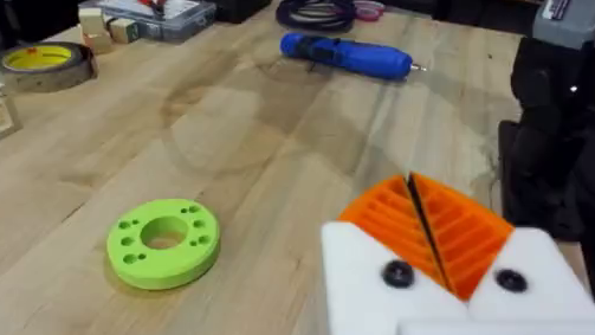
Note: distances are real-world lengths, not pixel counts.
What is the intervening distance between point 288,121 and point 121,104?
212mm

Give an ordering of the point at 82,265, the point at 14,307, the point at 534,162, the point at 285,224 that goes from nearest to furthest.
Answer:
the point at 14,307 → the point at 82,265 → the point at 285,224 → the point at 534,162

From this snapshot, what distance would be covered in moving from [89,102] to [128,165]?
152mm

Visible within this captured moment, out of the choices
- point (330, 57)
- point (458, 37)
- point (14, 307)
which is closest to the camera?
point (14, 307)

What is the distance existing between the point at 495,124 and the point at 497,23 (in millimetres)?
1083

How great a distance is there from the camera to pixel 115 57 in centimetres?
65.7

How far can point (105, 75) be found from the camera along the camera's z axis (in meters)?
0.61

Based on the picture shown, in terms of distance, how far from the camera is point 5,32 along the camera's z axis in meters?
2.31

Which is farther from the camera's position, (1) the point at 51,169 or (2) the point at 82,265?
(1) the point at 51,169

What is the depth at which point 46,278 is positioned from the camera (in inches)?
13.24

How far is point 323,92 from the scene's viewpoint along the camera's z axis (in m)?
0.61

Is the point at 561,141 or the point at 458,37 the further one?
the point at 458,37

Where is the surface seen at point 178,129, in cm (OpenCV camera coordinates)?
(-14.1, -4.5, 51.2)

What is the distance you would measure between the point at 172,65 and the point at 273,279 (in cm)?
42.1

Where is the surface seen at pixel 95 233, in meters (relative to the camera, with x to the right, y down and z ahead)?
(-0.175, 0.057, 0.376)

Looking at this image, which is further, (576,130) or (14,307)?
(576,130)

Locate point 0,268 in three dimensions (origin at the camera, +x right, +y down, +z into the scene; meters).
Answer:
(-0.234, 0.079, 0.342)

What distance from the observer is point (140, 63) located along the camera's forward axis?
64.8cm

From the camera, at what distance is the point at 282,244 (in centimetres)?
37.8

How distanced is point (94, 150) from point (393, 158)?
0.33 m

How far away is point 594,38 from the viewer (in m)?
0.35

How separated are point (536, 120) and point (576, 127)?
0.117 feet

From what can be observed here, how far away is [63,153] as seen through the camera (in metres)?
0.46
